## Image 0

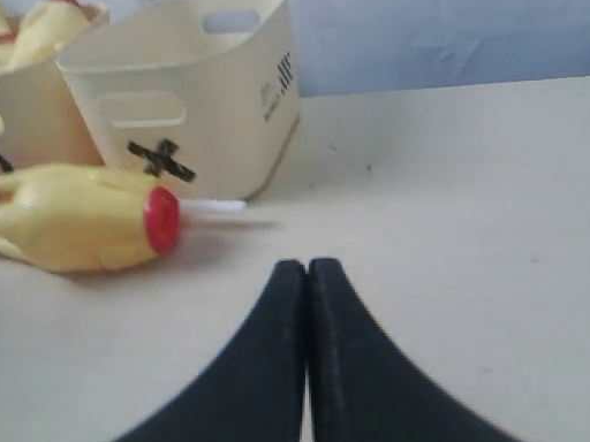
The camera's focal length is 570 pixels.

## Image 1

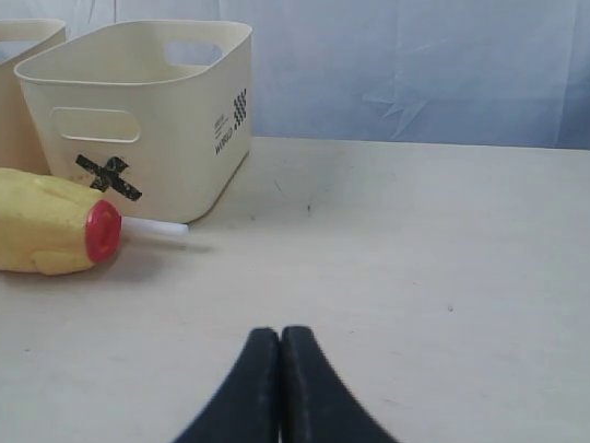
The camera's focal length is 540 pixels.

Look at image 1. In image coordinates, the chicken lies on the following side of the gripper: left.
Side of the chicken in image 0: left.
